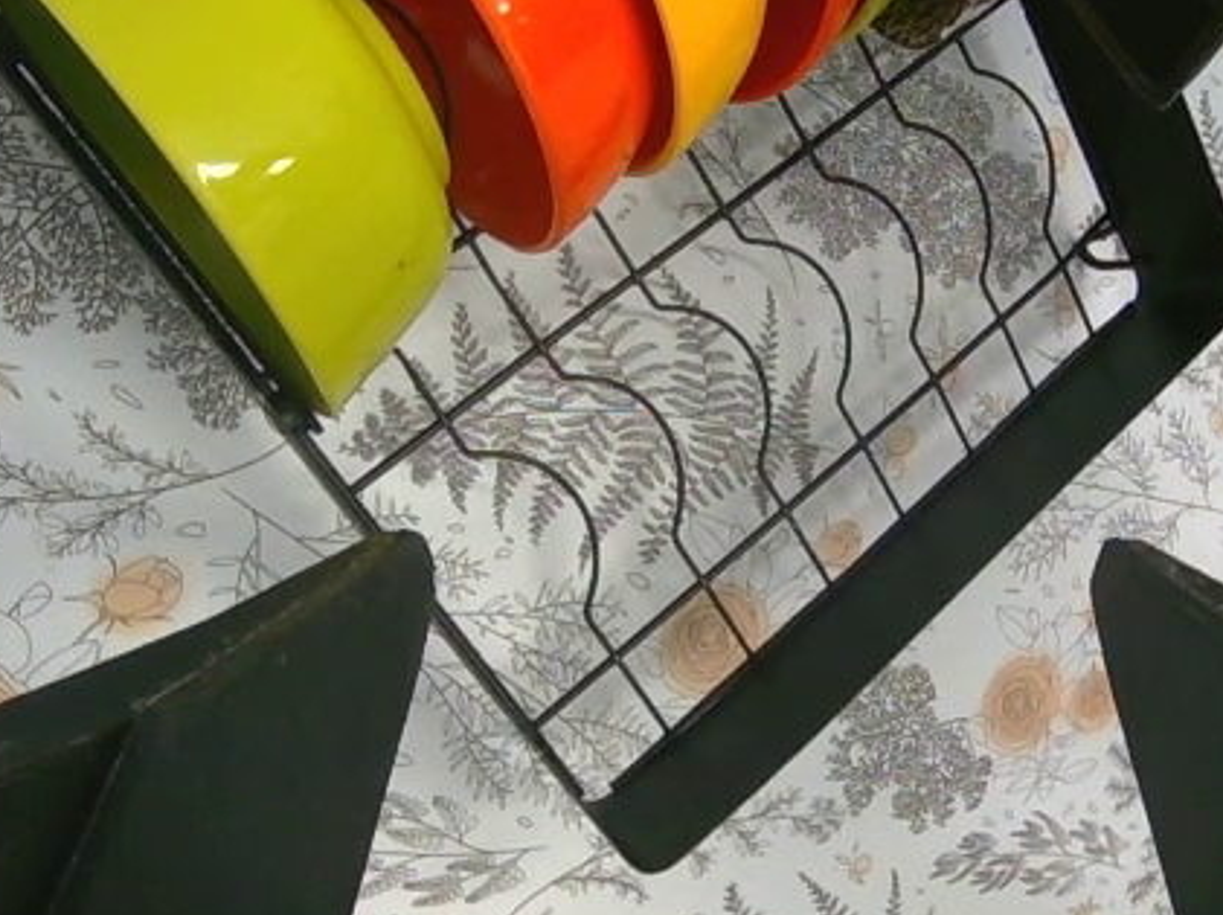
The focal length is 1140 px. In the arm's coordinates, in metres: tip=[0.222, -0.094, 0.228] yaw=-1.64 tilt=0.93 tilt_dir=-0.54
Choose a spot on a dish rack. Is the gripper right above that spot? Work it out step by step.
Dish rack: at (687, 765)
Where the gripper would land: (388, 434)
Offset right in the image ≈ 0.076 m
Offset up in the image ≈ -0.099 m
Image right, in the arm's axes = (cos(yaw), sin(yaw)) = (cos(-1.64), sin(-1.64)) = (-0.069, -0.998)
Image up, in the arm's axes = (-sin(yaw), cos(yaw)) = (0.998, -0.069)
Move = offset right · image right + offset up · image up = 0.076 · (-0.069, -0.998) + (-0.099) · (0.998, -0.069) = (-0.104, -0.069) m
Target = tip + move = (0.222, -0.094) + (-0.104, -0.069) = (0.118, -0.163) m
Distance to move = √((-0.104)² + (-0.069)²) = 0.125 m
Lined up (within 0.02 m)? 0.125 ≥ 0.02, so no
